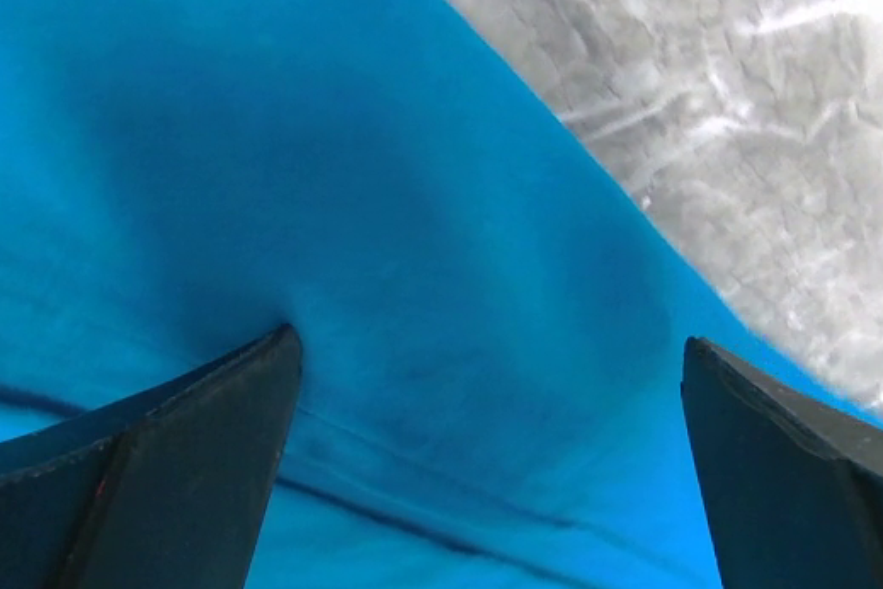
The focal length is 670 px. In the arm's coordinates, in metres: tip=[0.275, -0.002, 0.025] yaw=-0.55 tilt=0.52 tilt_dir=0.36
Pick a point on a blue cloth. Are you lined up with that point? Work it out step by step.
Blue cloth: at (242, 130)
Where the gripper would land: (470, 316)
Offset right in the image ≈ -0.044 m
Offset up in the image ≈ 0.049 m
Image right, in the arm's axes = (cos(yaw), sin(yaw)) = (cos(-0.55), sin(-0.55)) = (0.853, -0.523)
Image up, in the arm's axes = (-sin(yaw), cos(yaw)) = (0.523, 0.853)
Move = offset right · image right + offset up · image up = -0.044 · (0.853, -0.523) + 0.049 · (0.523, 0.853) = (-0.012, 0.065) m
Target = tip + move = (0.275, -0.002) + (-0.012, 0.065) = (0.263, 0.063) m
Distance to move = √((-0.012)² + 0.065²) = 0.066 m
Lined up (within 0.02 m)? 0.066 ≥ 0.02, so no
